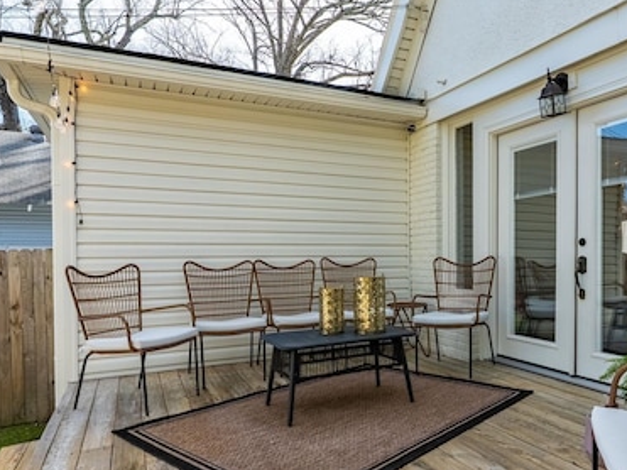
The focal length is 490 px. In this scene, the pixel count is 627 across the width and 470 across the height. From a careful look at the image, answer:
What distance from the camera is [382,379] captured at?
12.7 ft

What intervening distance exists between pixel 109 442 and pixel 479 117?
12.9ft

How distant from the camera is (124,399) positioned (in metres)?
3.81

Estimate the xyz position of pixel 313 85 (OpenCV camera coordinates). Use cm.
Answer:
(4, -141, 479)

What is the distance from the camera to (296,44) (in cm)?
922

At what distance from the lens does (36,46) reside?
4.05 m

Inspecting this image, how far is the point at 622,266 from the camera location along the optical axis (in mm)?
3145

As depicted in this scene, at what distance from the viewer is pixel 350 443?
8.53 ft

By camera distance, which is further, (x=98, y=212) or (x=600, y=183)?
(x=98, y=212)

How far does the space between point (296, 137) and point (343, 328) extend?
246 centimetres

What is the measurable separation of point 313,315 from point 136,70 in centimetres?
250

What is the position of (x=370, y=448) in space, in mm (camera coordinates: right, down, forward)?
(311, 1128, 2507)

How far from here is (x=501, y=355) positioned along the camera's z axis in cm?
431

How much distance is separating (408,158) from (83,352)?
370 cm

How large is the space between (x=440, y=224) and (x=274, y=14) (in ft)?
19.7

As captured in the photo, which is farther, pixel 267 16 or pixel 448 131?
pixel 267 16

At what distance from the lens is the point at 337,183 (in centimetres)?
531

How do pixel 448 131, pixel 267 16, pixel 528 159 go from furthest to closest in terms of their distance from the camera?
pixel 267 16, pixel 448 131, pixel 528 159

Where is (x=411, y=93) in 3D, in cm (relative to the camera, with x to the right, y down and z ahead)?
(116, -162, 559)

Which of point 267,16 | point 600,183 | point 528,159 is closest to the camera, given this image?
point 600,183

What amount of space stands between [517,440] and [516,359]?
181 cm

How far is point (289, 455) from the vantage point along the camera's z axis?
2.51m
